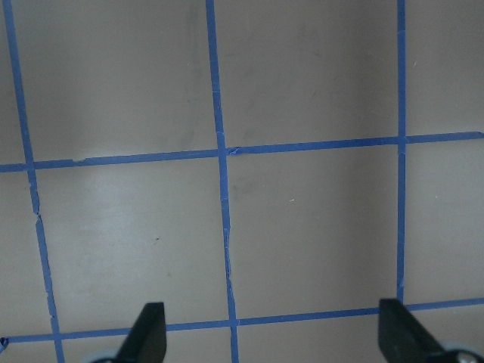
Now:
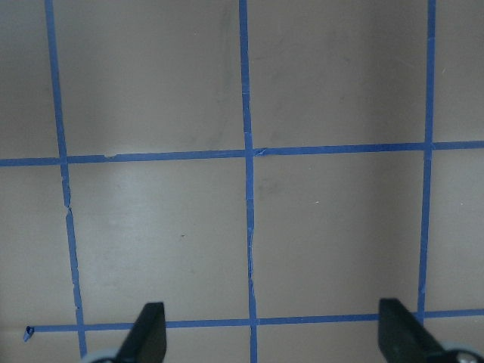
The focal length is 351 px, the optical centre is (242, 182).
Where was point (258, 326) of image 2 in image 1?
[238, 327]
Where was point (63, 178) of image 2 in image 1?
[30, 184]
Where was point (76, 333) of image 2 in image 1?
[52, 342]
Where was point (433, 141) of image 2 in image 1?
[406, 134]
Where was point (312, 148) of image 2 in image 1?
[286, 146]
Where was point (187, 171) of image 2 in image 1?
[160, 173]
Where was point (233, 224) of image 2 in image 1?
[208, 225]
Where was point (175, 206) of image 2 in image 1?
[149, 209]
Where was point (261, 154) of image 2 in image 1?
[234, 153]
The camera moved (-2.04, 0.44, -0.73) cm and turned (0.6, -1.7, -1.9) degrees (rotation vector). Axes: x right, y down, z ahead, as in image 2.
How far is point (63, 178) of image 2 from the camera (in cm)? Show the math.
Same point in image 1: (30, 184)
Lens distortion: small
With the camera's turn undone = (30, 184) rotated by (-0.6, 1.7, 1.9) degrees = (44, 181)
Shift in x = 44 - 63 = -19 px
Pixels from centre = 44 - 242 = -198 px
Depth = (focal length × move right - pixels from centre × move ahead) / shift = (351 × (-2.04) - (-198) × (-0.73)) / (-19) = (-716.04 - 144.54) / (-19) = -860.58 / (-19) = 45.3 cm
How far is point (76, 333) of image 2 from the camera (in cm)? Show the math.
Same point in image 1: (52, 342)
Lens distortion: small
With the camera's turn undone = (52, 342) rotated by (-0.6, 1.7, 1.9) degrees = (59, 338)
Shift in x = 59 - 76 = -17 px
Pixels from centre = 59 - 242 = -183 px
Depth = (focal length × move right - pixels from centre × move ahead) / shift = (351 × (-2.04) - (-183) × (-0.73)) / (-17) = (-716.04 - 133.59) / (-17) = -849.63 / (-17) = 50.0 cm
